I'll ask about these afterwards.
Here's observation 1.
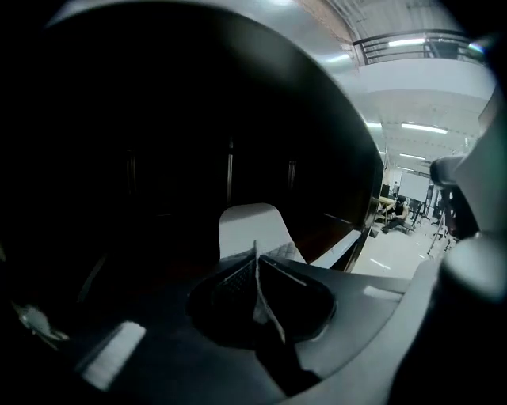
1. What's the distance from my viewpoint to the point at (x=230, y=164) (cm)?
46.1 centimetres
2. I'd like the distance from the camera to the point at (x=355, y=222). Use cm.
38.2 centimetres
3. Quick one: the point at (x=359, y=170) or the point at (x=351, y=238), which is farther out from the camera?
the point at (x=359, y=170)
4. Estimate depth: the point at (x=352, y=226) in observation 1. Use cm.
38.0 centimetres
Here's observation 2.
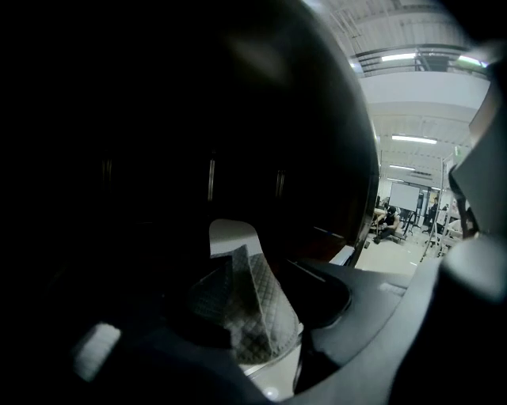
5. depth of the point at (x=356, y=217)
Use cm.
34.0 centimetres
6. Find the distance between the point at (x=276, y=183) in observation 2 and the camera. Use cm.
64.3 centimetres
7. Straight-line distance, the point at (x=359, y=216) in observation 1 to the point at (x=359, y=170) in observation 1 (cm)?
17.8 centimetres
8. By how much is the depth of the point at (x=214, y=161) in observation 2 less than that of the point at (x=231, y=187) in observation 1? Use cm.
7.2 centimetres
